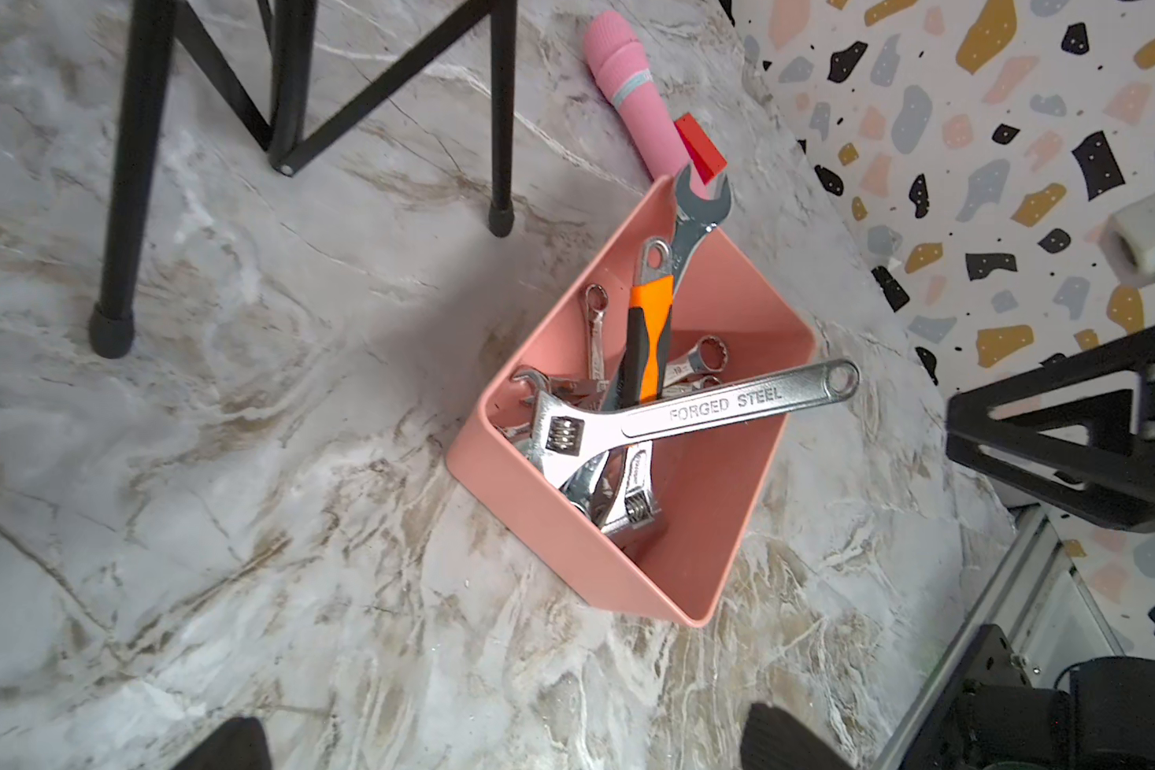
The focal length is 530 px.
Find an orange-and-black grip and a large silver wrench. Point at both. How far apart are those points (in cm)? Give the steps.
Orange-and-black grip: pixel (649, 316), depth ≈ 31.6 cm
Large silver wrench: pixel (575, 434), depth ≈ 30.4 cm
Difference in the image plane ≈ 8.0 cm
Depth difference = 31.6 − 30.4 = 1.2 cm
Distance = √(difference in the image plane² + depth difference²) = √(8.0² + 1.2²) = 8.1 cm
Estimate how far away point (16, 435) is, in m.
0.233
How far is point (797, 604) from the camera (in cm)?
40.8
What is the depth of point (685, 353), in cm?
40.9
